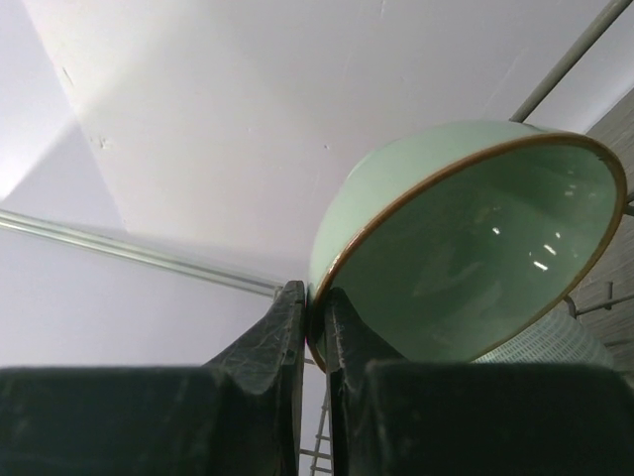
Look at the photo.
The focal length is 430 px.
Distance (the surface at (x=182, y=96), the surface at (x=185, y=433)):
21.7 inches
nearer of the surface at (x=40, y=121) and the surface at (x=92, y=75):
the surface at (x=92, y=75)
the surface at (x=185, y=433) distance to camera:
1.2 inches
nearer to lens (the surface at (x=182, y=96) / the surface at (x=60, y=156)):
the surface at (x=182, y=96)
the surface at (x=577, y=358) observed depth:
8.2 inches
